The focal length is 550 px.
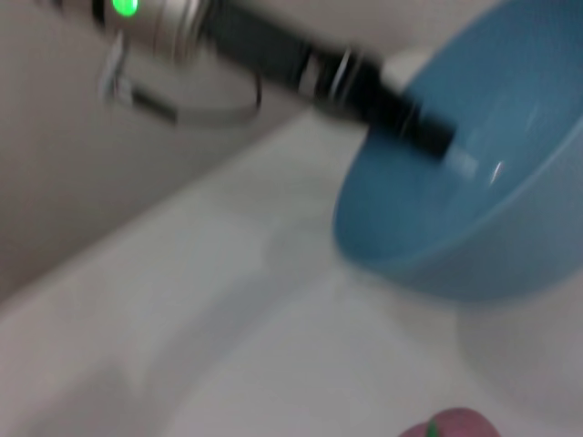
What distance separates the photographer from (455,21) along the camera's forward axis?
0.620 metres

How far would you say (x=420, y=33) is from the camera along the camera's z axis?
0.680 metres

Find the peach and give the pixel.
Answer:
(455,426)
